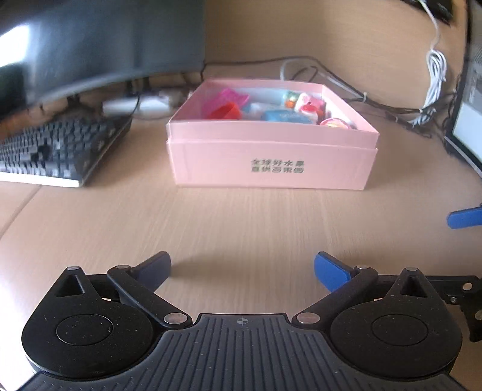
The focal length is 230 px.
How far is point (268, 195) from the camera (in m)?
0.209
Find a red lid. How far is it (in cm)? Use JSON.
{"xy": [224, 111], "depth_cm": 24.5}
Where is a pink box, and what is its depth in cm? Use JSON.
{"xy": [271, 159], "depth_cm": 19.5}
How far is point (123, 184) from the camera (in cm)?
22.2
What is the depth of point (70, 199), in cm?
20.1
